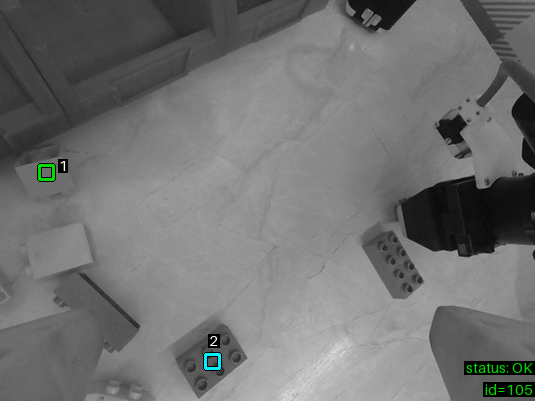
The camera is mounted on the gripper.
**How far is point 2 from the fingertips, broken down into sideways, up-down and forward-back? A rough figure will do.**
4 centimeters left; 16 centimeters down; 11 centimeters forward

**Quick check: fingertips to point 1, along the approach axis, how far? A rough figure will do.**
17 centimeters

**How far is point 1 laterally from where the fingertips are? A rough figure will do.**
17 centimeters left

